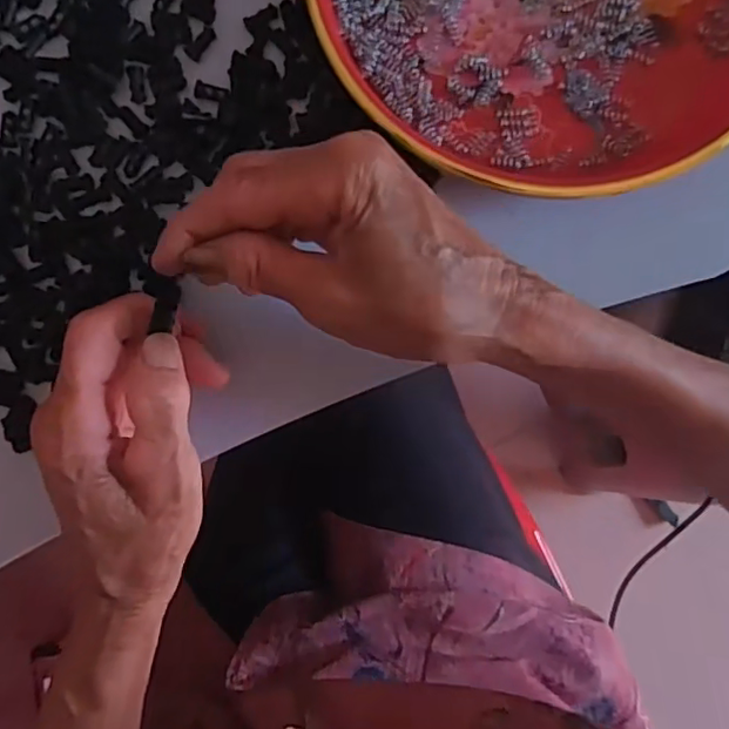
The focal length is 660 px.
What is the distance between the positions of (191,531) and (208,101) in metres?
0.190

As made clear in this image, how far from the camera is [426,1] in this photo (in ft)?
0.961

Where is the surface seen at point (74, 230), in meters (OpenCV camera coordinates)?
(-0.134, -0.062, 0.291)

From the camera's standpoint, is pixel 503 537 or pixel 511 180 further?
pixel 503 537

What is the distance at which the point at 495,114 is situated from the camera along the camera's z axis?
29.9 cm

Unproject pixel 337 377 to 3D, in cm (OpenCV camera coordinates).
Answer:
(-1.4, 0.5, 30.7)

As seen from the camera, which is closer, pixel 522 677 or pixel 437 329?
pixel 437 329

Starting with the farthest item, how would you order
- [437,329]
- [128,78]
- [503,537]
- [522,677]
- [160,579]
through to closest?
[503,537], [522,677], [128,78], [160,579], [437,329]

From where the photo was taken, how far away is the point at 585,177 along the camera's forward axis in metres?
0.299

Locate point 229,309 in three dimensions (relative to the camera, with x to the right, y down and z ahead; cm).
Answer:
(-6.3, -2.6, 29.8)

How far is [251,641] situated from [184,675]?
0.172ft

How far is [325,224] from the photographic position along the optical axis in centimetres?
21.4

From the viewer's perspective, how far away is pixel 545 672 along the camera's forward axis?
1.406 feet

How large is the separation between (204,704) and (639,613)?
1.761 feet

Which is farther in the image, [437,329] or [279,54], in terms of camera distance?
[279,54]

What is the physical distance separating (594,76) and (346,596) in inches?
13.53

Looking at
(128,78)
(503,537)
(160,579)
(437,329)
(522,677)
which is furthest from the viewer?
(503,537)

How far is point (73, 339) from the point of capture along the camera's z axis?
236 mm

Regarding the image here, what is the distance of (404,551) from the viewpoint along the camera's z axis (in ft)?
1.440

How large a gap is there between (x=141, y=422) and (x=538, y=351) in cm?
14.0

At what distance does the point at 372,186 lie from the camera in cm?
20.6

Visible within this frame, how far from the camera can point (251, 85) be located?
29.3cm

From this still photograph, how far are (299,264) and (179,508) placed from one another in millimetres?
101
